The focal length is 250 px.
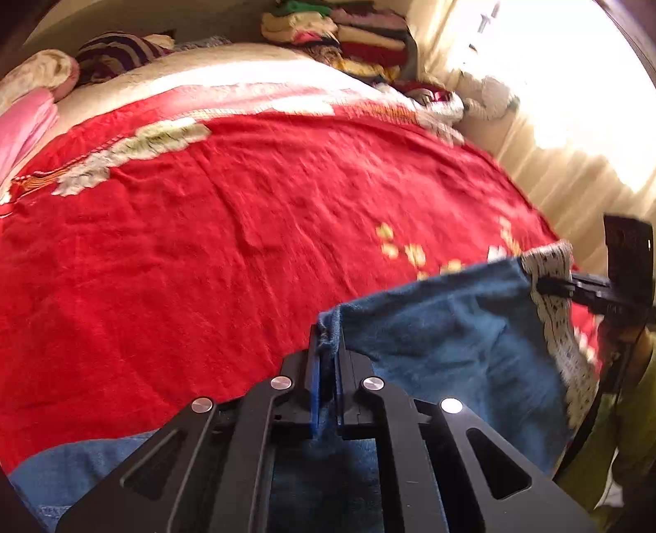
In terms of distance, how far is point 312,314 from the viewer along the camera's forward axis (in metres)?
0.15

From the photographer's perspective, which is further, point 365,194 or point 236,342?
point 365,194

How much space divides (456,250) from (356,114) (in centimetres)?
27.9

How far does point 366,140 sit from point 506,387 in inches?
12.46

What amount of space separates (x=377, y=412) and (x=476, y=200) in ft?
1.01

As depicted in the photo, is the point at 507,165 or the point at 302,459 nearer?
the point at 302,459

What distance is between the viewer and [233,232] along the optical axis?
6.60 inches

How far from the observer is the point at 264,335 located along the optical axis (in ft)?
0.43

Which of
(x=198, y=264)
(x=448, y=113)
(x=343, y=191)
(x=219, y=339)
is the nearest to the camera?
(x=219, y=339)

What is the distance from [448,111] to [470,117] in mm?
242

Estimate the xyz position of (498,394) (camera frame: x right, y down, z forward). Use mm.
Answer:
(121, 89, 131)

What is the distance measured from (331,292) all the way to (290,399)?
9.1 centimetres

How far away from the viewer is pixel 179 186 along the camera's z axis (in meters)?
0.18

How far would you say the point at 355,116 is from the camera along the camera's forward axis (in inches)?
13.50

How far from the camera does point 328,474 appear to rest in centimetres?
8.9

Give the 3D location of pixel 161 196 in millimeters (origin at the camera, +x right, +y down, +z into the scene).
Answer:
(-137, -59, 171)

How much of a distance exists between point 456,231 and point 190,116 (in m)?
0.37

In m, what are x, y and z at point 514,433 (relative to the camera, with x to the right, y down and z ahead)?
(0.130, 0.114, 0.110)

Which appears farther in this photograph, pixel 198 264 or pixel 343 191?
pixel 343 191

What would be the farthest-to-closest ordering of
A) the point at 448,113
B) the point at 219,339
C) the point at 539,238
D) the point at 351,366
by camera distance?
1. the point at 448,113
2. the point at 539,238
3. the point at 219,339
4. the point at 351,366

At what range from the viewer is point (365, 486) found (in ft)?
0.28

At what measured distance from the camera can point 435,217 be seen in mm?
239

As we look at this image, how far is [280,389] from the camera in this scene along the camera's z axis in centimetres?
7.3
